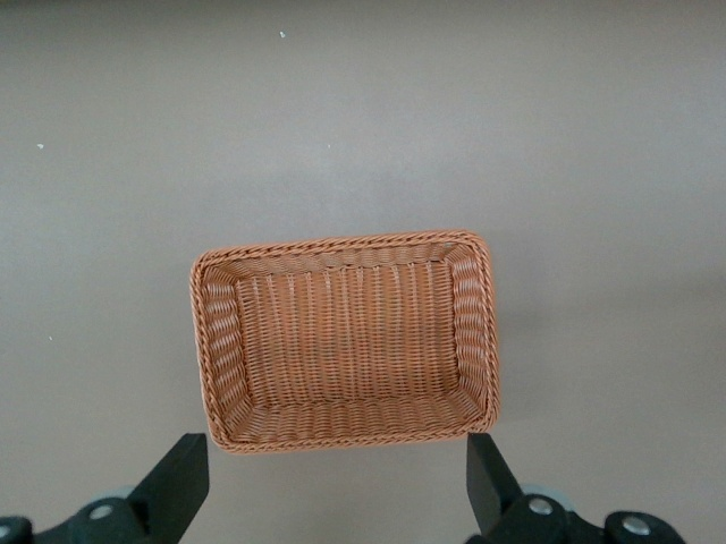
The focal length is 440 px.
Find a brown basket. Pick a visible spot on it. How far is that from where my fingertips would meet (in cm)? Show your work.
Where the fingertips would meet: pixel (338, 442), depth ≈ 16.4 cm
Brown basket: pixel (336, 342), depth ≈ 56.0 cm
Forward = object depth − fingertip depth = 56.0 − 16.4 = 39.6 cm
Right of the fingertips ≈ -2.8 cm
Down from the fingertips ≈ 2.2 cm
Total distance = √(forward² + right² + down²) = √(39.6² + (-2.8)² + 2.2²) = 39.8 cm
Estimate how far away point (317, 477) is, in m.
0.583
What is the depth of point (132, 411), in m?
0.576
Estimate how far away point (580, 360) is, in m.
0.571
